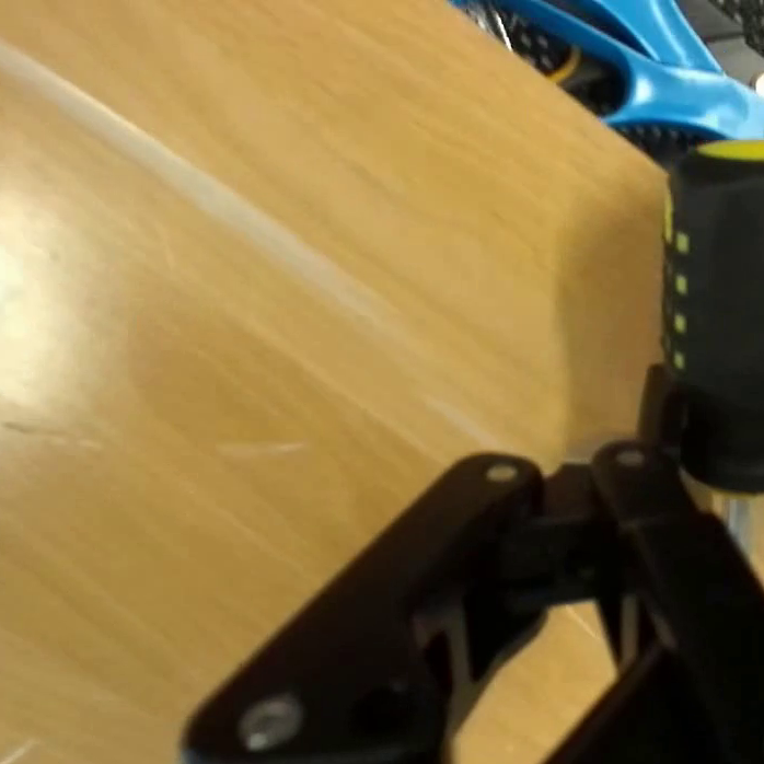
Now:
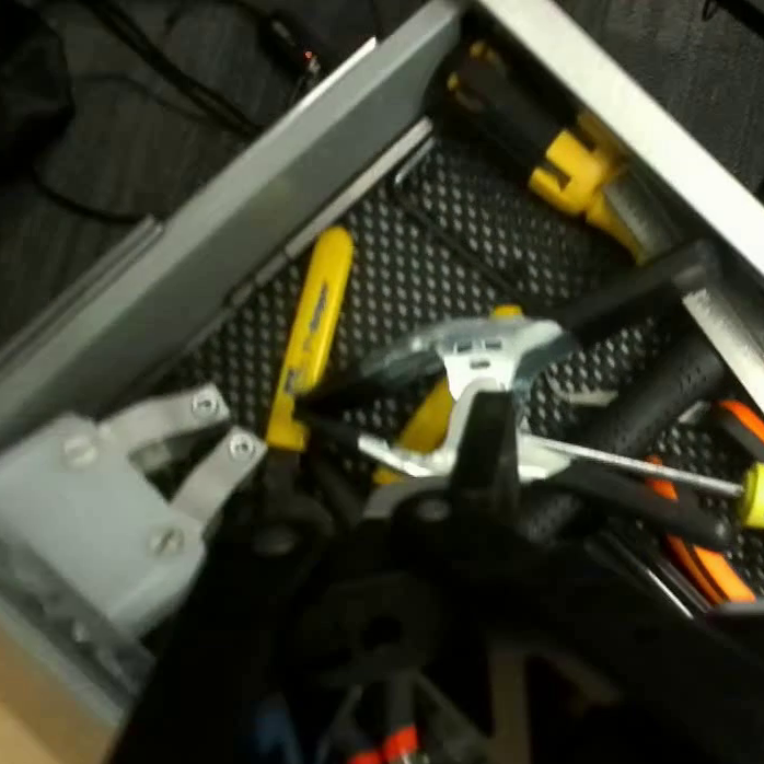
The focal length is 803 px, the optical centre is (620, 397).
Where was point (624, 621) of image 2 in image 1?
on the gripper
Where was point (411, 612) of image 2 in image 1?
on the gripper
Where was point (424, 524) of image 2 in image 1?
on the gripper
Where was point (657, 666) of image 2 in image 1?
on the gripper
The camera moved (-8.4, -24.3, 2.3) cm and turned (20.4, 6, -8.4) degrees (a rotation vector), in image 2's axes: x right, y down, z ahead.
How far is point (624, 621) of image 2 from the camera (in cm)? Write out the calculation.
In image 1: it moves with the camera, so can't triangulate
Depth ≈ 8.2 cm
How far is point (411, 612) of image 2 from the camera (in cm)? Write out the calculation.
In image 1: it moves with the camera, so can't triangulate
Depth ≈ 10.1 cm
